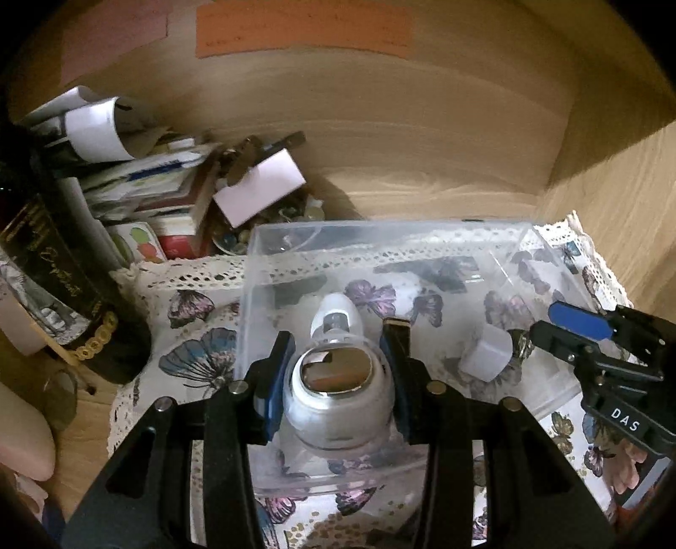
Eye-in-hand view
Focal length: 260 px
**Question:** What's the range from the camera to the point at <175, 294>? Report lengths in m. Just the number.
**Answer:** 0.19

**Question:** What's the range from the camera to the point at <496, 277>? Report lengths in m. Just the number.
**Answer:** 0.25

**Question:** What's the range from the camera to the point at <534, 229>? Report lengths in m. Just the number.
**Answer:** 0.20

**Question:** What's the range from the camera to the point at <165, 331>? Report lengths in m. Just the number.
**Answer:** 0.18

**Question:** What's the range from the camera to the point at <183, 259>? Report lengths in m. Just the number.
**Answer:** 0.17

